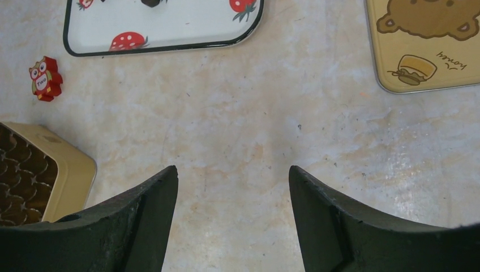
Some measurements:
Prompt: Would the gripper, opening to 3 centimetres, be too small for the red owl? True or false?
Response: True.

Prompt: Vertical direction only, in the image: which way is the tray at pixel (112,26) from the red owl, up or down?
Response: up

